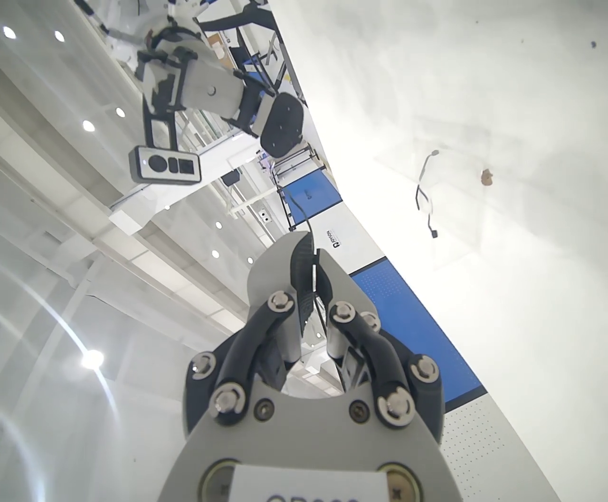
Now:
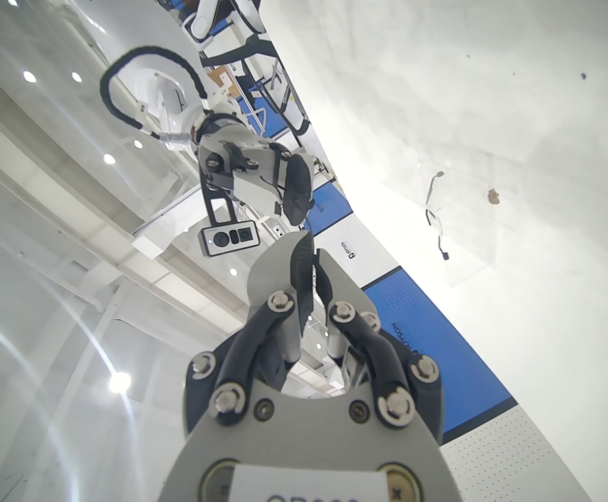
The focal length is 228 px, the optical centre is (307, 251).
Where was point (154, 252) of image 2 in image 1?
[132, 228]
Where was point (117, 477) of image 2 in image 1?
[87, 454]
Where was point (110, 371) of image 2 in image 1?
[81, 350]
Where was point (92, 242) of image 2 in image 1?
[66, 213]
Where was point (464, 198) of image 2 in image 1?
[456, 180]
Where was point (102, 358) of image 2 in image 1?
[72, 338]
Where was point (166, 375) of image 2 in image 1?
[142, 354]
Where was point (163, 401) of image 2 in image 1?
[137, 381]
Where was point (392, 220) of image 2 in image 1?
[380, 206]
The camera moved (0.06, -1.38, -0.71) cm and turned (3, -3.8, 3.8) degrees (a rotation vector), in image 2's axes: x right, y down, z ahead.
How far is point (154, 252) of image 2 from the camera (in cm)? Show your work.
Same point in image 1: (132, 228)
Lens distortion: too large to triangulate
Depth by eye ≈ 375.2 cm
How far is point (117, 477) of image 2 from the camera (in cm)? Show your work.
Same point in image 1: (87, 454)
Lens distortion: too large to triangulate
Depth by eye ≈ 264.6 cm
